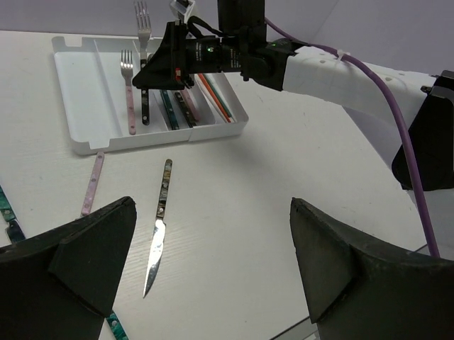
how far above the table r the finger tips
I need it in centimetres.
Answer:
30.4 centimetres
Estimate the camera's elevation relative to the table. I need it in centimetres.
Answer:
43.3 centimetres
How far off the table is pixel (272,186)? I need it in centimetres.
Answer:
0.0 centimetres
